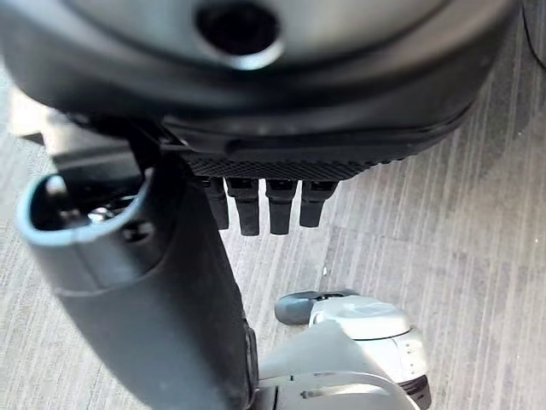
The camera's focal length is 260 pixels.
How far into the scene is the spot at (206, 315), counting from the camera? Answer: 7.6 cm.
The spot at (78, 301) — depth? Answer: 6.0 cm.
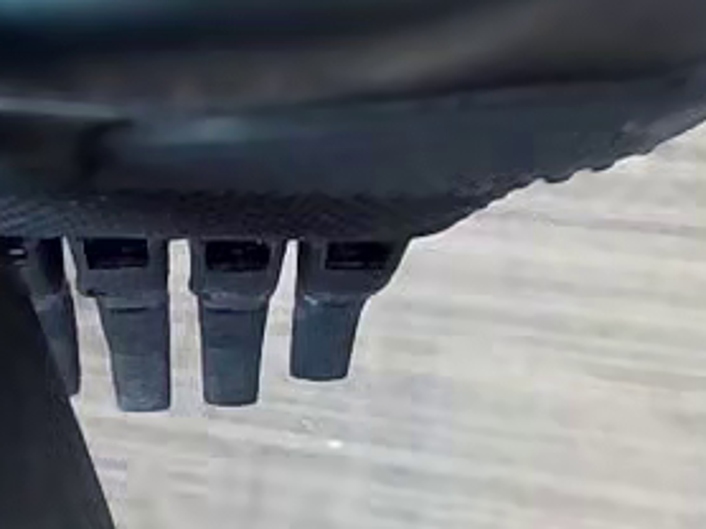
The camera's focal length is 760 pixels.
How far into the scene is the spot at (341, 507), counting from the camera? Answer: 62.2 cm.
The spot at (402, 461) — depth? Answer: 64.1 cm.
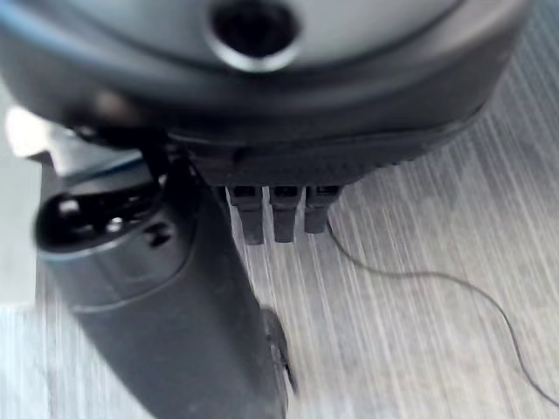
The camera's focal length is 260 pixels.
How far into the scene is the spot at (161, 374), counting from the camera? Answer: 6.5 cm.
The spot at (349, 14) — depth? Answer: 4.1 cm.
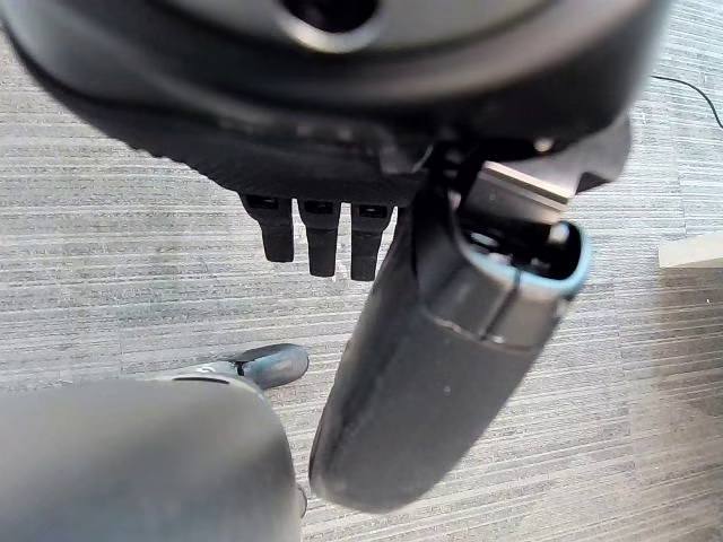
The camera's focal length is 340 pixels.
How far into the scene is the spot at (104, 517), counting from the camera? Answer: 9.0 cm.
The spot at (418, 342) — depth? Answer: 6.1 cm.
